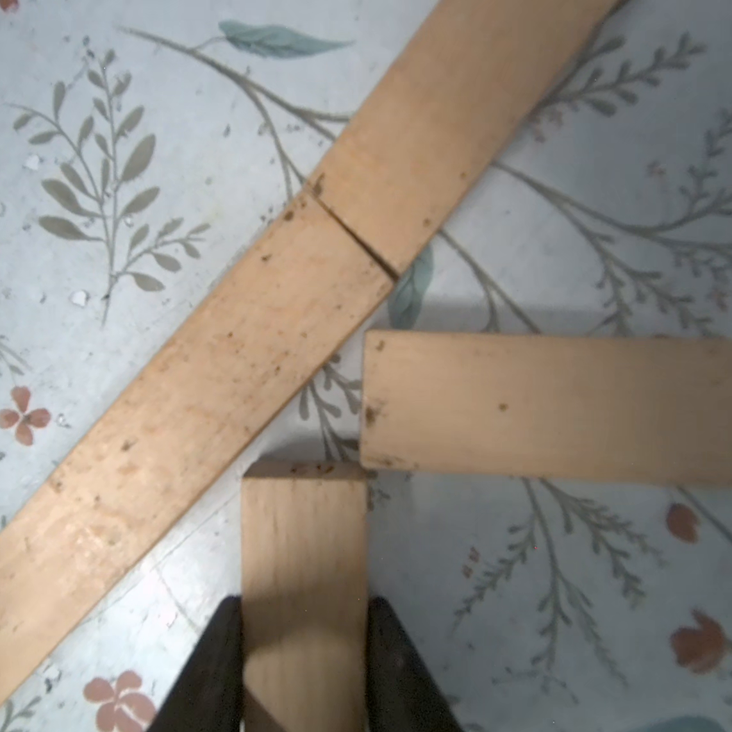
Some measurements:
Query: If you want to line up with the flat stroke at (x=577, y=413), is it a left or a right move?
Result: Right
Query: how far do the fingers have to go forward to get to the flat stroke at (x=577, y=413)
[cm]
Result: Approx. 0.6cm
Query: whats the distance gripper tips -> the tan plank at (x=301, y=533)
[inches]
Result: Approx. 1.0in
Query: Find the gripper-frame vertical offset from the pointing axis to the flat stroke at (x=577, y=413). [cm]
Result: Up: 4.7cm
